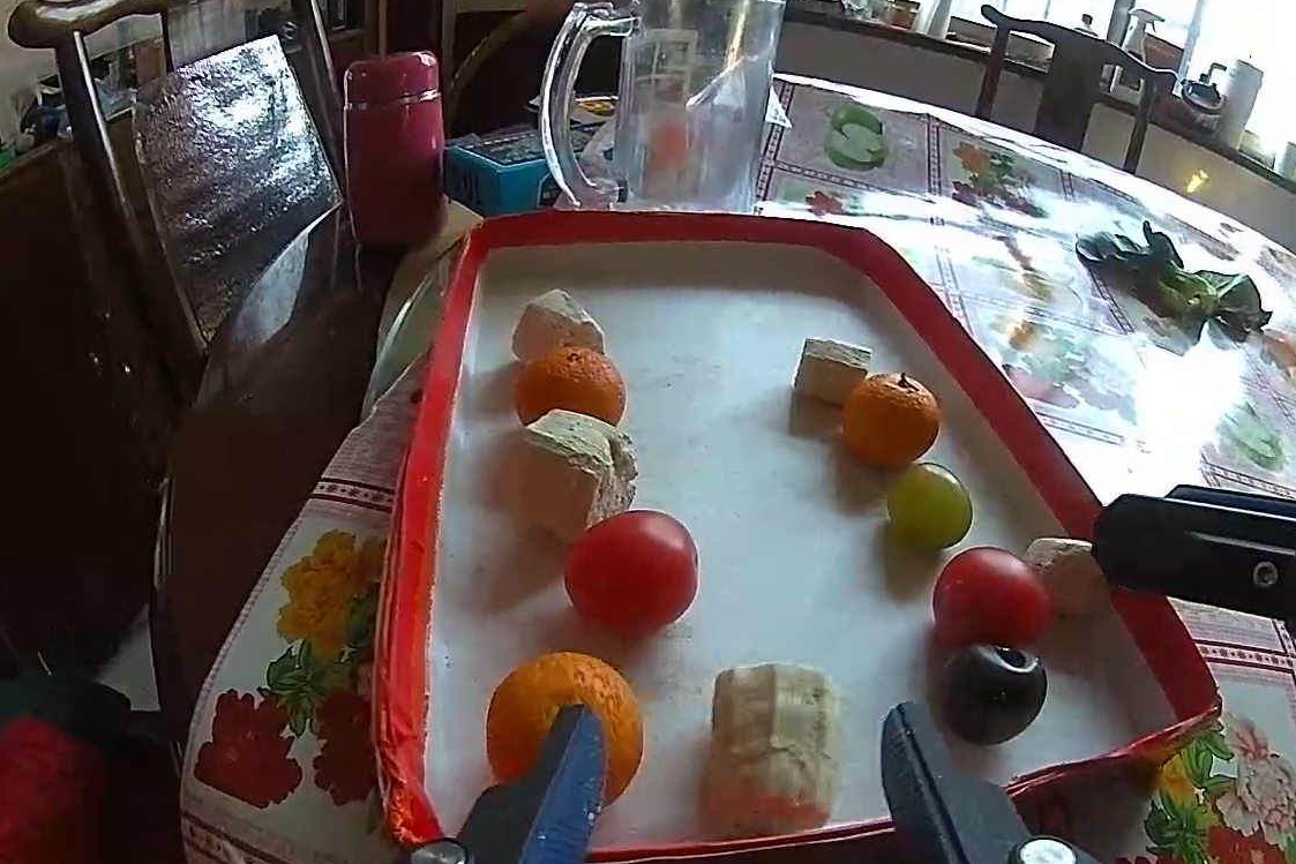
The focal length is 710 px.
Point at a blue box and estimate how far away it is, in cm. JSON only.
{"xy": [501, 168], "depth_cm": 36.0}
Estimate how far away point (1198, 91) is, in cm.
124.1
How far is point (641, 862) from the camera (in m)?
0.117
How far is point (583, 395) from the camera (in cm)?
22.2
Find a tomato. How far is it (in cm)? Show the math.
Pixel: (630, 572)
Opposite edges: (573, 605), (694, 544)
Span in pixels = sqrt((694 - 573)**2 + (605 - 544)**2) = 136 px
True span ~ 3.4 cm
Distance = focal length * true span / span in pixels = 710 * 3.4 / 136 = 17.8 cm
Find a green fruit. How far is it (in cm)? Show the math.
Pixel: (928, 505)
Opposite edges: (897, 542), (960, 479)
Span in pixels = sqrt((960 - 897)**2 + (542 - 479)**2) = 89 px
True span ~ 2.8 cm
Distance = focal length * true span / span in pixels = 710 * 2.8 / 89 = 22.3 cm
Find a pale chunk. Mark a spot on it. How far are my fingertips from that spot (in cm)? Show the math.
Where the fingertips would meet: pixel (739, 722), depth ~ 13.1 cm
Pale chunk: pixel (772, 751), depth ~ 14.2 cm
Forward = object depth - fingertip depth = 14.2 - 13.1 = 1.1 cm
Right of the fingertips ~ 0.7 cm
Down from the fingertips ~ 1.0 cm
Total distance = sqrt(forward**2 + right**2 + down**2) = sqrt(1.1**2 + 0.7**2 + 1.0**2) = 1.6 cm
